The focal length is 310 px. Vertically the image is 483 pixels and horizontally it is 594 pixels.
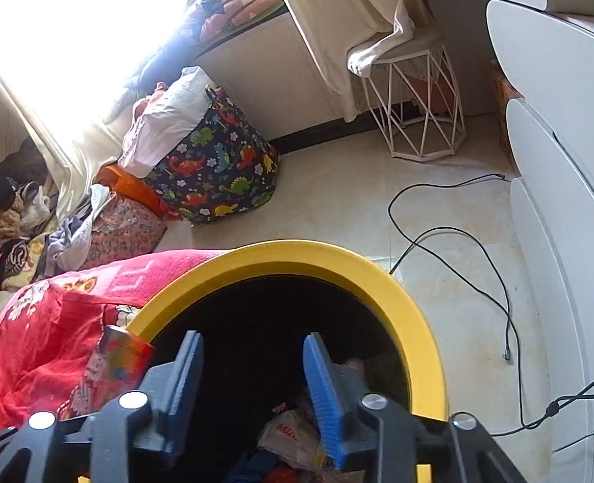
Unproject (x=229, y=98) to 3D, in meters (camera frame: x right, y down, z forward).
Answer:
(-0.270, -0.613, 1.220)

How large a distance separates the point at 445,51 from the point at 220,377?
1.110 m

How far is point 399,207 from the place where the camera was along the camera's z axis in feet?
3.175

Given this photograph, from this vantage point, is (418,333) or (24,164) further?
(24,164)

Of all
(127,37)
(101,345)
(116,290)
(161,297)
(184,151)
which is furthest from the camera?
(127,37)

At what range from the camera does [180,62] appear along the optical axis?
1.170 m

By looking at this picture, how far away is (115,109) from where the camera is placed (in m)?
1.427

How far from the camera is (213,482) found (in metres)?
0.249

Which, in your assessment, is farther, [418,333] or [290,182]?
[290,182]

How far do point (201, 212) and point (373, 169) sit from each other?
0.730 m

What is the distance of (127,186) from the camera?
148.2cm

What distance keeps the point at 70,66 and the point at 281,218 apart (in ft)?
5.497

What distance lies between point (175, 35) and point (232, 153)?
656 mm

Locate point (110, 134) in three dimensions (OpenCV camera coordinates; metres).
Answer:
(-1.015, -0.625, 1.462)

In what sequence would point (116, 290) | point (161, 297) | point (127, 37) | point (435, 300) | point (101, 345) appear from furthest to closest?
point (127, 37) → point (435, 300) → point (116, 290) → point (161, 297) → point (101, 345)

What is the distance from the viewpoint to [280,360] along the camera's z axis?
0.297 m

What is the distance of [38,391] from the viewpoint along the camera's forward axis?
0.266 metres

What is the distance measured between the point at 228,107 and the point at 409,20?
0.771 m

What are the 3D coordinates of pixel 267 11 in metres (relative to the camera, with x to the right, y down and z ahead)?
(-0.079, -0.928, 1.013)

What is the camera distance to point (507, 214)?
753 millimetres

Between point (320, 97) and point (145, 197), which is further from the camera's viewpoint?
point (145, 197)

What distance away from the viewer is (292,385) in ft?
1.034

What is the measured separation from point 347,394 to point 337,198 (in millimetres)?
1081
